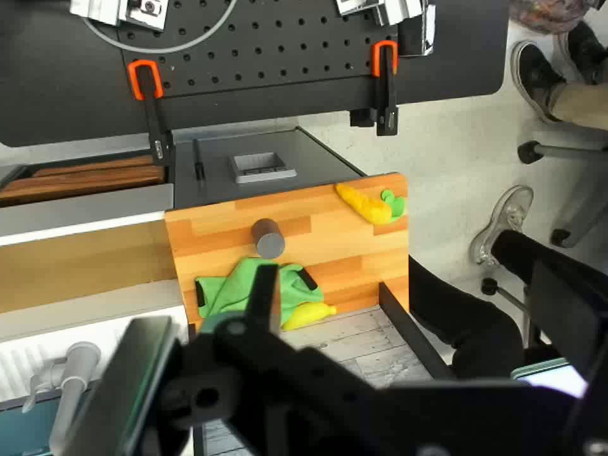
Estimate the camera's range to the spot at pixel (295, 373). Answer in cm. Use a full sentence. Measured from the camera, the spot at pixel (295, 373) is 9.0 centimeters away.
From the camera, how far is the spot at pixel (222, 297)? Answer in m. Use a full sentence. The distance from the camera to the spot at pixel (222, 297) is 0.771 meters.
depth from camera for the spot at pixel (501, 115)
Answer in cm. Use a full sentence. The range from the camera to the spot at pixel (501, 115) is 134.5 centimeters.
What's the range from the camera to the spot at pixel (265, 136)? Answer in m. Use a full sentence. The z-distance from the camera to the spot at pixel (265, 136) is 1.139 meters.
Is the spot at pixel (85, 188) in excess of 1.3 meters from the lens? no
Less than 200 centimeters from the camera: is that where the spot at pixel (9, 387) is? yes
